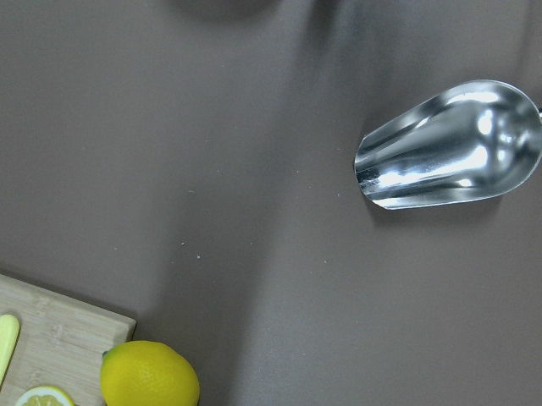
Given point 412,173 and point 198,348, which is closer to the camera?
point 412,173

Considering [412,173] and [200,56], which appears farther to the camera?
[200,56]

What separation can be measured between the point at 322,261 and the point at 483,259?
0.146m

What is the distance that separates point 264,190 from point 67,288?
0.692 ft

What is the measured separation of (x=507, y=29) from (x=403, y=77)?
4.20 inches

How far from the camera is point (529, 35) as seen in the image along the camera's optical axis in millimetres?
362

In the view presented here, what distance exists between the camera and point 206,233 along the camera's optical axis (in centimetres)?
37.0

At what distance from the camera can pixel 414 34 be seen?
0.368m

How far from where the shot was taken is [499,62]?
0.363 m

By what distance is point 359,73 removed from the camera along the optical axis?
36.9 centimetres

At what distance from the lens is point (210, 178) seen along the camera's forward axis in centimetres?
37.2

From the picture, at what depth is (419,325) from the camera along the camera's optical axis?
1.175 ft

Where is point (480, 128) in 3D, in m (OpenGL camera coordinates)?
(0.178, 0.063, -0.334)

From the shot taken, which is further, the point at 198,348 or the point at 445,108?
the point at 198,348

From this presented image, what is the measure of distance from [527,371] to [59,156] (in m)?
0.481

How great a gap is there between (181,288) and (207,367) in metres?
0.078

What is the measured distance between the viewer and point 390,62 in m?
0.368

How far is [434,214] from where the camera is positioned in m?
0.361

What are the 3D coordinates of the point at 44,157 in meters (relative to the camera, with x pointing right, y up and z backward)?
(-0.221, 0.043, -0.381)

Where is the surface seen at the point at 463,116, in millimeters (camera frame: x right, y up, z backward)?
(163, 73, -333)

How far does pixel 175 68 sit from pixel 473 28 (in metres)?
0.284
